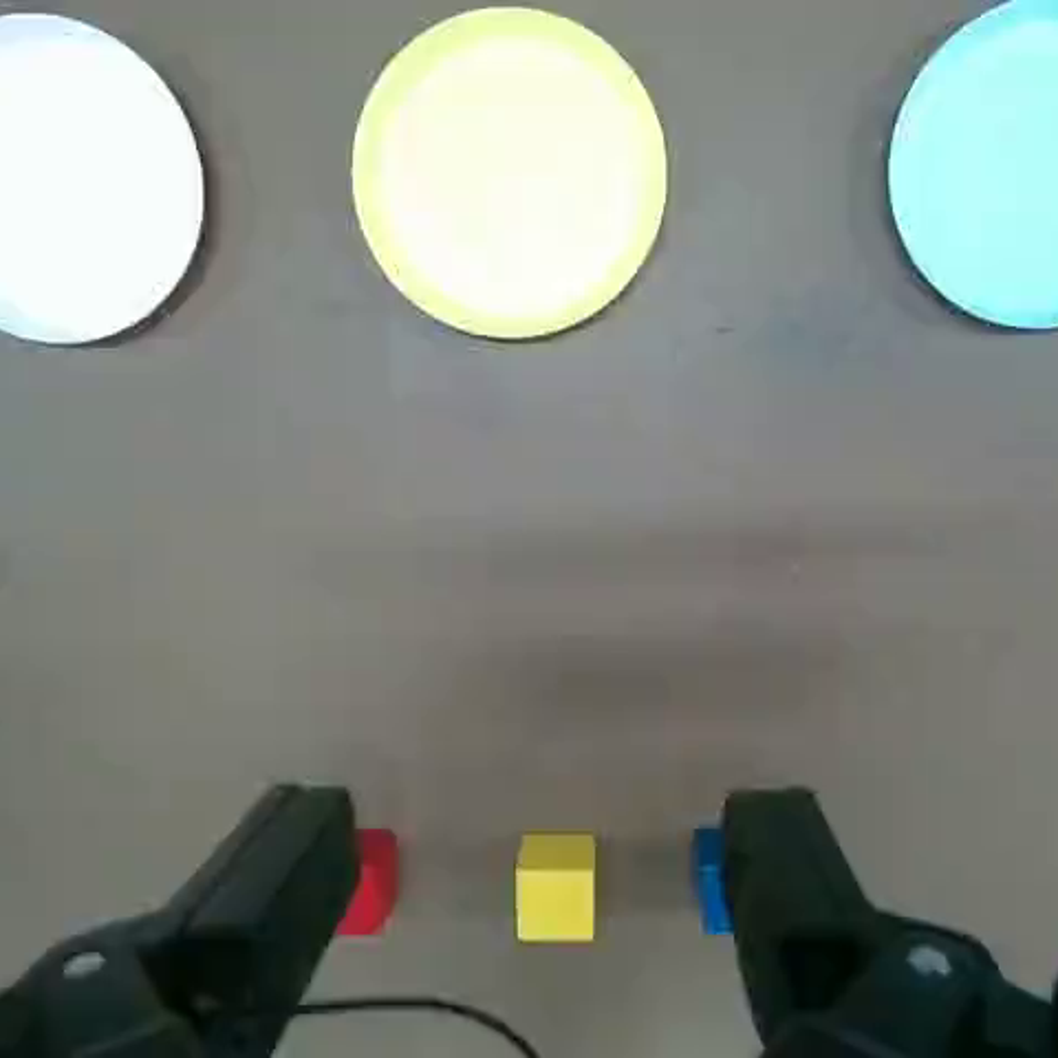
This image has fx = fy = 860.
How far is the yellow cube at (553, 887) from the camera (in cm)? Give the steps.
Actual size: about 4.9 cm
Endpoints: (516, 887), (594, 887)
Size in the image = 594 - 516 = 78 px
Depth = focal length * actual size / size in the image = 860 * 4.9 / 78 = 54.0 cm
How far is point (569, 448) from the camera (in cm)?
53.8
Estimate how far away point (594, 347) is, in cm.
52.7
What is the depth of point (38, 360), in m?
0.530
